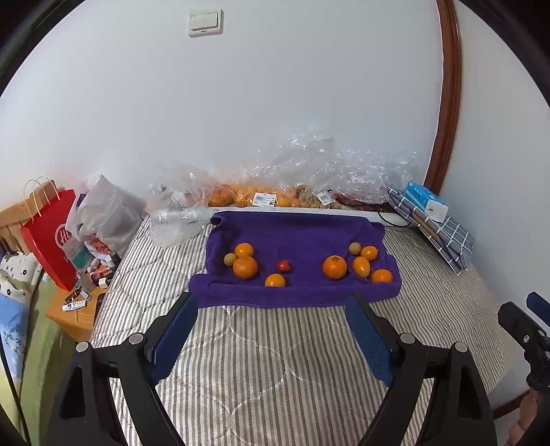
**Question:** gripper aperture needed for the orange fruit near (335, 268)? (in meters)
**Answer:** 0.043 meters.

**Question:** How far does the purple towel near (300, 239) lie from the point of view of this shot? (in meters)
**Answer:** 0.444 meters.

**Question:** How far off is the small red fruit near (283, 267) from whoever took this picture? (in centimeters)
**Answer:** 35.8 centimeters.

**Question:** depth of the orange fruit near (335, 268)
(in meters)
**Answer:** 0.345 meters.

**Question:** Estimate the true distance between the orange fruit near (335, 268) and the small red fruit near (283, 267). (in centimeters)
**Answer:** 8.8 centimeters.

